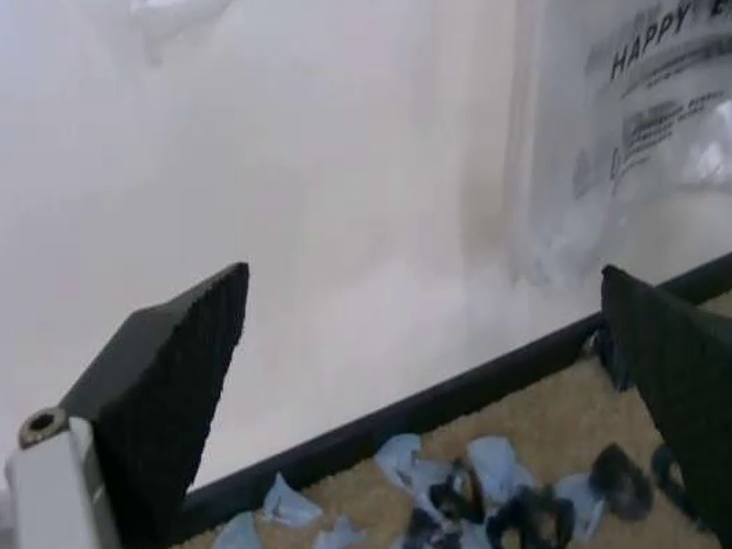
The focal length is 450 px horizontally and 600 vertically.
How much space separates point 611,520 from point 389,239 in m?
0.32

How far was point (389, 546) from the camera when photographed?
454mm

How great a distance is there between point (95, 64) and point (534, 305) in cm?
40.1

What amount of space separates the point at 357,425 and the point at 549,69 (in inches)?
12.49

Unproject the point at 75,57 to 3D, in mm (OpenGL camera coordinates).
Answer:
(-151, 85, -241)

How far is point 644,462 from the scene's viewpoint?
462 millimetres

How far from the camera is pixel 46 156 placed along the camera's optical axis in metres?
0.26

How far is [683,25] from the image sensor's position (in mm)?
307

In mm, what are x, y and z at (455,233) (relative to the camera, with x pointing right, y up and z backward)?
(78, 26, -380)

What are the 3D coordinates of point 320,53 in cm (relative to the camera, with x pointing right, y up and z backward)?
(-2.7, 10.1, -27.6)

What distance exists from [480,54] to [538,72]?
64mm

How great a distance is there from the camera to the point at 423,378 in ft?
1.51

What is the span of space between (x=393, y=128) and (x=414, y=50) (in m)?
0.04

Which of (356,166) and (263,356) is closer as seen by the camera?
(356,166)

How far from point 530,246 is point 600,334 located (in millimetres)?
273

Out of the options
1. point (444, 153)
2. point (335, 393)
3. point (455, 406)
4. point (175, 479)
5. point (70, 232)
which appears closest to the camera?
point (175, 479)

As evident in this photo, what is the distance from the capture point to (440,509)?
0.46 m

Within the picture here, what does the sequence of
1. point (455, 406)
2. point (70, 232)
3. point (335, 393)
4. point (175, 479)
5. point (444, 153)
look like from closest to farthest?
point (175, 479), point (70, 232), point (444, 153), point (335, 393), point (455, 406)

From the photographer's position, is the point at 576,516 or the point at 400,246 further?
the point at 576,516

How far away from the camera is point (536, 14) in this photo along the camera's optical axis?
0.23 m

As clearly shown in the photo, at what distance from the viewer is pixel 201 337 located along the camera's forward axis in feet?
0.34

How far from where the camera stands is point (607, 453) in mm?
473

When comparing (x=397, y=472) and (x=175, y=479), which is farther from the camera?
(x=397, y=472)
